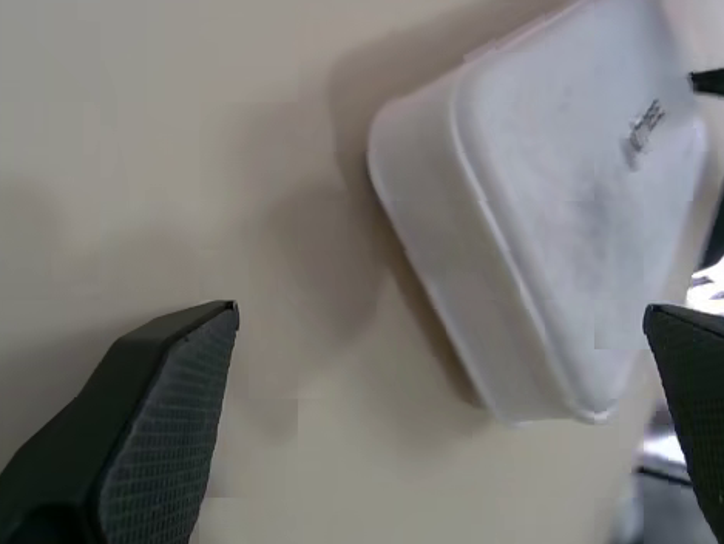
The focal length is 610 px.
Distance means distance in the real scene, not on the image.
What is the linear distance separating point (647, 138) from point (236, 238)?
141mm

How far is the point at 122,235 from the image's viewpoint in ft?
0.32

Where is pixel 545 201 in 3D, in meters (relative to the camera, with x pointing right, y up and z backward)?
(0.040, 0.015, -0.129)

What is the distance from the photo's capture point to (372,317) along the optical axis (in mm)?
136

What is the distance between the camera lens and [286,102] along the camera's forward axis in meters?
0.13

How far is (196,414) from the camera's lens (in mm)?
82

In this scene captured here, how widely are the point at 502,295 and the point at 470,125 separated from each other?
3.6cm

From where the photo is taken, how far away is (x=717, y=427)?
0.08 meters

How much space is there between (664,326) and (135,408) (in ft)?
0.26

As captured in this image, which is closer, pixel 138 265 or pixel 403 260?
pixel 138 265

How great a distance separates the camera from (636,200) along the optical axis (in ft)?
0.56

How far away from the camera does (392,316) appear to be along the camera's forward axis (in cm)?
14.1

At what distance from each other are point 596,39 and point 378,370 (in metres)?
0.11

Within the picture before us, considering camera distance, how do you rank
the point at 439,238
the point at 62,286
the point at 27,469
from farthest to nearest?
1. the point at 439,238
2. the point at 62,286
3. the point at 27,469

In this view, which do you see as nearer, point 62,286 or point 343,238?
point 62,286

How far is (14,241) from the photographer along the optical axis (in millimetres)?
88

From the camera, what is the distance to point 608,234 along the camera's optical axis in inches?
5.98

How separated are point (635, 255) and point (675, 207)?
49mm

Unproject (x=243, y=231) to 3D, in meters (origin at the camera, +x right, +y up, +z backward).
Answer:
(-0.022, 0.008, -0.115)

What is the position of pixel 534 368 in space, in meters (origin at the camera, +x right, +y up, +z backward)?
(0.038, -0.021, -0.131)

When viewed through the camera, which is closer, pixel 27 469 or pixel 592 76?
pixel 27 469

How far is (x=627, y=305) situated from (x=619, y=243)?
0.054 feet

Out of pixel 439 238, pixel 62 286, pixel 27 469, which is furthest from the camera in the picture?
pixel 439 238
